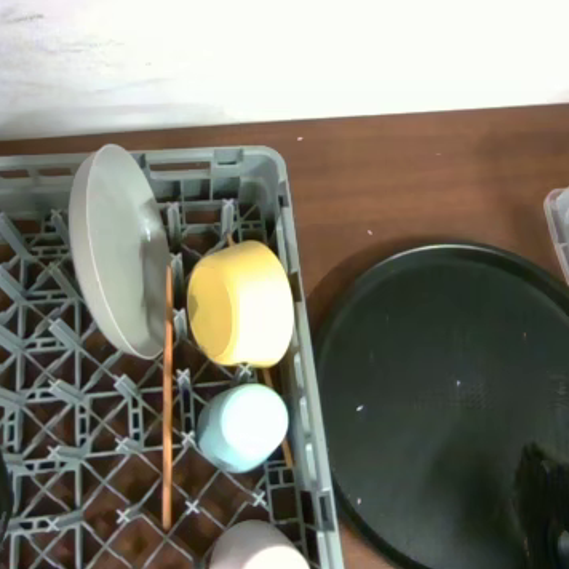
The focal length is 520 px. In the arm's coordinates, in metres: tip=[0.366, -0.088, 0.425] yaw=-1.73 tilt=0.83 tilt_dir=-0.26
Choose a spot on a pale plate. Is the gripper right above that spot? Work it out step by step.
Pale plate: pixel (120, 248)
Going straight down, the gripper lands at: (216, 486)
Error right in the image ≈ -0.098 m
Error up in the image ≈ 0.205 m
Image right, in the arm's axes = (cos(yaw), sin(yaw)) = (cos(-1.73), sin(-1.73)) = (-0.159, -0.987)
Image up, in the arm's axes = (-sin(yaw), cos(yaw)) = (0.987, -0.159)
Move = error right * image right + error up * image up = -0.098 * (-0.159, -0.987) + 0.205 * (0.987, -0.159) = (0.218, 0.064) m
New position = tip + move = (0.366, -0.088) + (0.218, 0.064) = (0.584, -0.024) m
Length of the move = sqrt(0.218^2 + 0.064^2) = 0.227 m
Lined up (within 0.02 m)? 0.227 >= 0.02, so no
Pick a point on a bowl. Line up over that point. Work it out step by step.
Bowl: pixel (240, 301)
Going straight down, the gripper lands at: (216, 486)
Error right in the image ≈ 0.012 m
Error up in the image ≈ 0.143 m
Image right, in the arm's axes = (cos(yaw), sin(yaw)) = (cos(-1.73), sin(-1.73)) = (-0.159, -0.987)
Image up, in the arm's axes = (-sin(yaw), cos(yaw)) = (0.987, -0.159)
Move = error right * image right + error up * image up = 0.012 * (-0.159, -0.987) + 0.143 * (0.987, -0.159) = (0.139, -0.035) m
New position = tip + move = (0.366, -0.088) + (0.139, -0.035) = (0.505, -0.123) m
Length of the move = sqrt(0.139^2 + (-0.035)^2) = 0.143 m
Lined up to begin with (within 0.02 m)? 0.143 >= 0.02, so no
